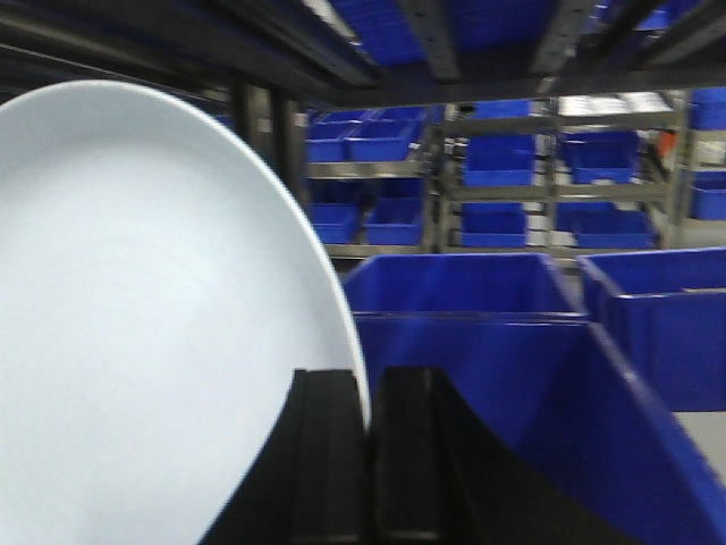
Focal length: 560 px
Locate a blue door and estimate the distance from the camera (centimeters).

Not in view.

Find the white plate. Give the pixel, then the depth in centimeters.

column 148, row 341, 16.2 centimeters

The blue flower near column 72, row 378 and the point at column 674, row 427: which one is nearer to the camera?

Not in view.

